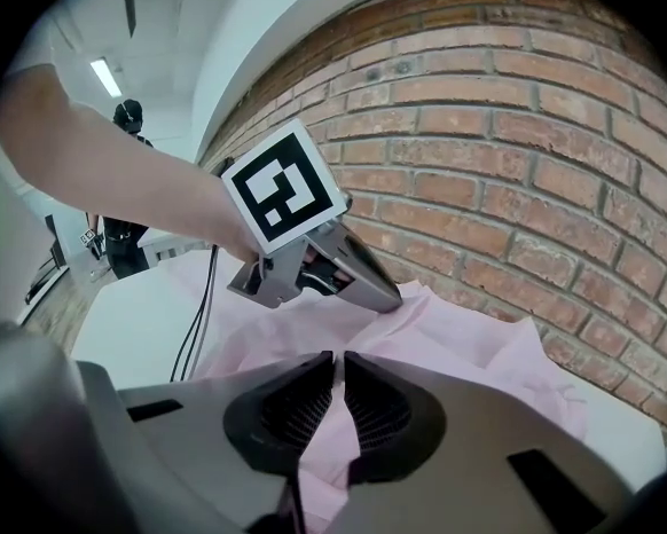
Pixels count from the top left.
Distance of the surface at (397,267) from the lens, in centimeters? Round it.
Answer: 35 cm
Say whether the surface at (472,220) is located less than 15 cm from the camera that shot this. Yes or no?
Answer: no
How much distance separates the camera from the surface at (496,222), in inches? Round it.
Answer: 8 in
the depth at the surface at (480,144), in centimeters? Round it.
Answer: 18 cm
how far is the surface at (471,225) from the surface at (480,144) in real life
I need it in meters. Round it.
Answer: 0.13 m
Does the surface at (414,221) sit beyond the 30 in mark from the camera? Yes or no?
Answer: no
